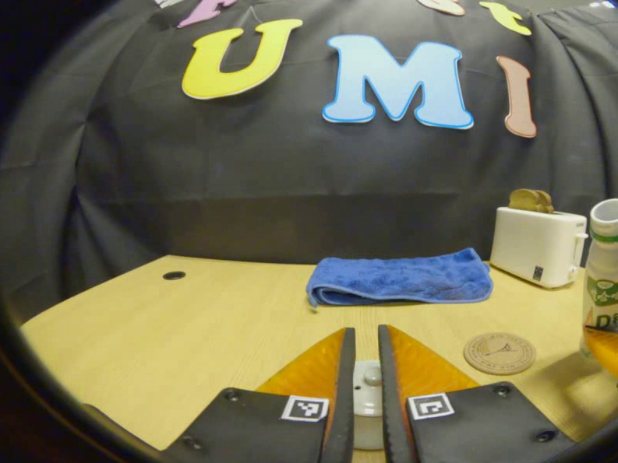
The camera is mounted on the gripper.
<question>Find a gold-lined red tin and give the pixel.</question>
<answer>No gold-lined red tin in view, so I can't say.</answer>
<question>Does the white toaster sit beyond the 60 centimetres mark from the camera? Answer yes or no.</question>
<answer>No</answer>
<question>Depth to the surface at (466, 361), please. Roughly is fine. Tell me briefly.</question>
<answer>Estimated at 21 centimetres.</answer>
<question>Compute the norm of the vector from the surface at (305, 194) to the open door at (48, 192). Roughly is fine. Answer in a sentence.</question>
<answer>This photo doesn't show any open door.</answer>
<question>Give a pixel on a wooden table, and its distance along the optical axis in cm.</question>
<answer>(171, 334), 30 centimetres</answer>
<question>Find a folded blue towel. Give the pixel, then the depth in cm.</question>
<answer>(402, 278), 41 centimetres</answer>
<question>Is the surface at (422, 334) nearer than 15 centimetres to the camera or not? Answer yes or no.</question>
<answer>No</answer>
